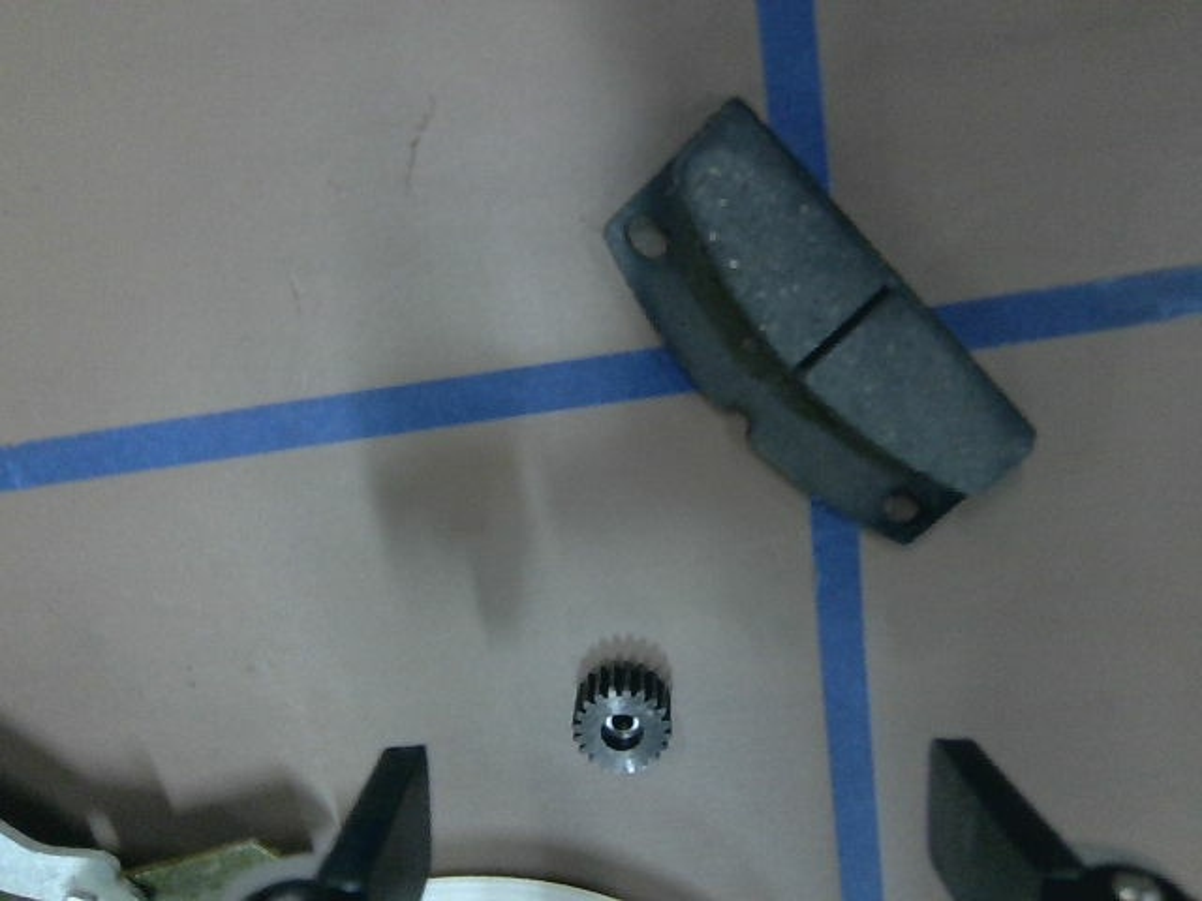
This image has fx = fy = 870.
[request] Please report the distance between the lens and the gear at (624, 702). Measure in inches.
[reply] 7.4
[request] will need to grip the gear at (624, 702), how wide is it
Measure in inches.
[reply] 0.8
